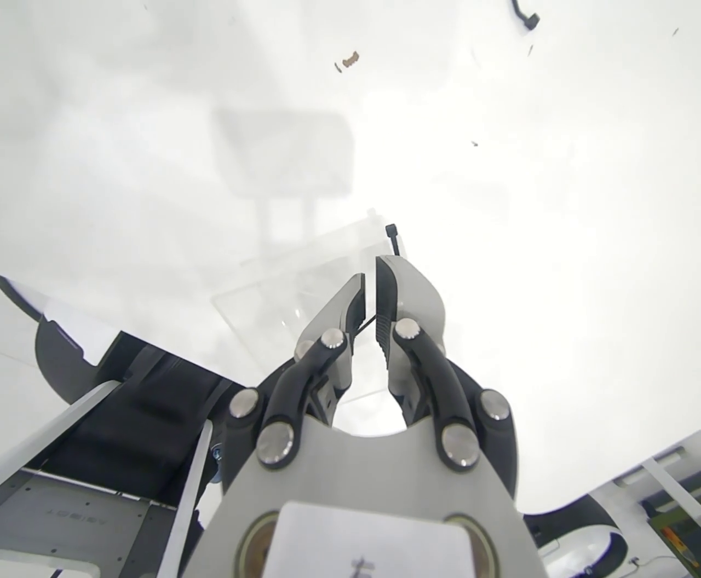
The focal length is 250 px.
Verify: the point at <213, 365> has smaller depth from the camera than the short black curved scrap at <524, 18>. nope
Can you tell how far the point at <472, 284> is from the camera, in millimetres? Its depth is about 175 mm.
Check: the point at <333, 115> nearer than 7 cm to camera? nope
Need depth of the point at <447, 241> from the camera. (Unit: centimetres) I'd say 15.9 cm.
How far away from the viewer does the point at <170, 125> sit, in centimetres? 12.0 cm from the camera.
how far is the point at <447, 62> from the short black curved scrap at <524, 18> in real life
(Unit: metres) I get 0.039 m.
